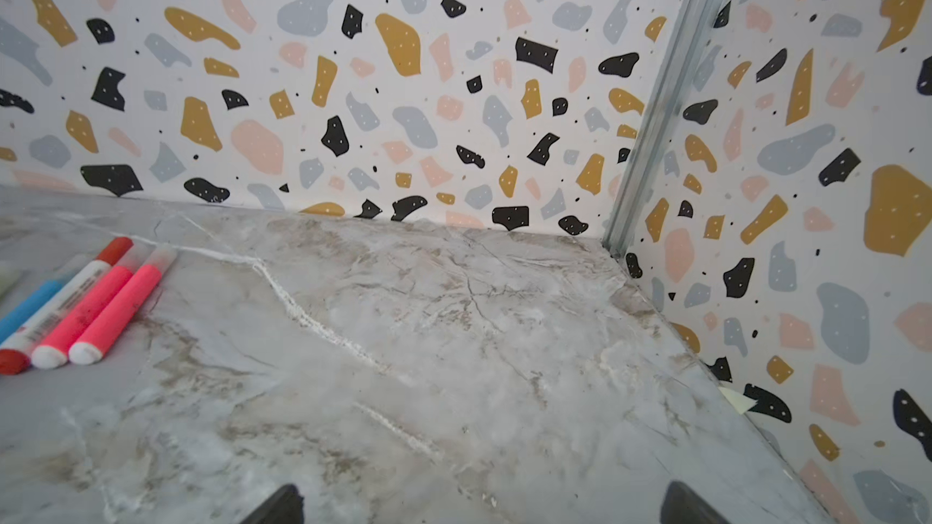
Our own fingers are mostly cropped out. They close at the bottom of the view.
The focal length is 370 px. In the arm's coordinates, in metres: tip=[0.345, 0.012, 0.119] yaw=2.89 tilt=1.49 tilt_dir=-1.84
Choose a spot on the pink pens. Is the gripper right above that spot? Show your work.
Pink pens: pixel (106, 318)
Where the gripper would land: below the image
Error right in the image ≈ -0.247 m
Error up in the image ≈ 0.157 m
Image right, in the arm's axes = (cos(yaw), sin(yaw)) = (cos(2.89), sin(2.89)) = (-0.969, 0.249)
Image up, in the arm's axes = (-sin(yaw), cos(yaw)) = (-0.249, -0.969)
Move = error right × image right + error up × image up = -0.247 × (-0.969, 0.249) + 0.157 × (-0.249, -0.969) = (0.200, -0.214) m
New position = tip + move = (0.345, 0.012) + (0.200, -0.214) = (0.545, -0.202) m
Distance to move = √(0.200² + (-0.214)²) = 0.293 m
Lined up (within 0.02 m)? 0.293 ≥ 0.02, so no
